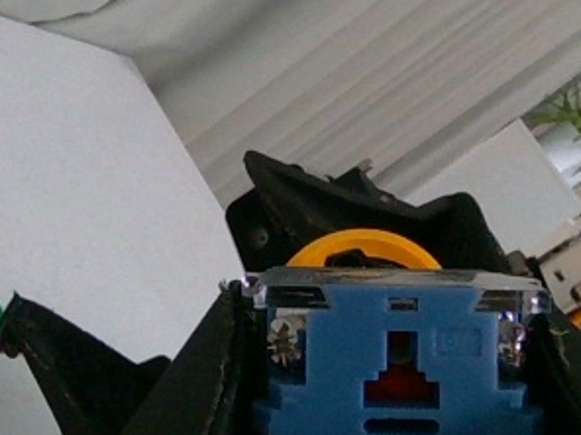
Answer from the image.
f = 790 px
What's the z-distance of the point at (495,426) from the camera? about 8.5 cm
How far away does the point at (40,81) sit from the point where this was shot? about 74.1 cm
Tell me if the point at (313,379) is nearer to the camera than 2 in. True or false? false
